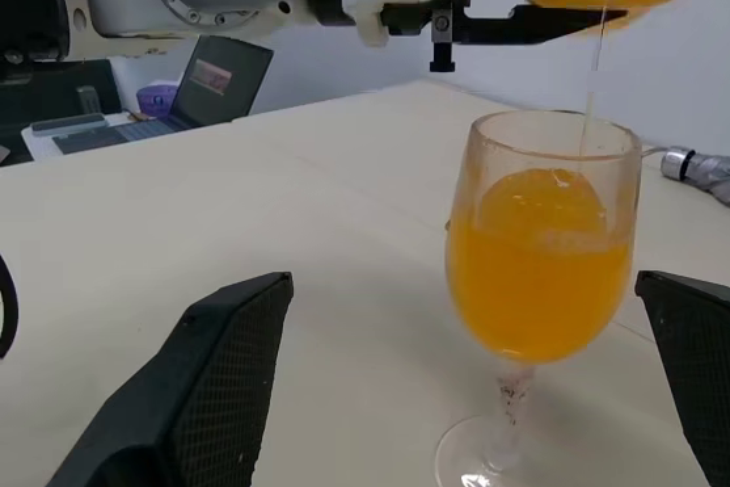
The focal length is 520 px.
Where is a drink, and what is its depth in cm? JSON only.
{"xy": [540, 268], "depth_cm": 16.9}
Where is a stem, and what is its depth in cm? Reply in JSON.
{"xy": [502, 454], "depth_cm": 25.8}
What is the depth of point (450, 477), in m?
0.248
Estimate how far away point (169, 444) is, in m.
0.057
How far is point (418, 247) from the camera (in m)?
0.435
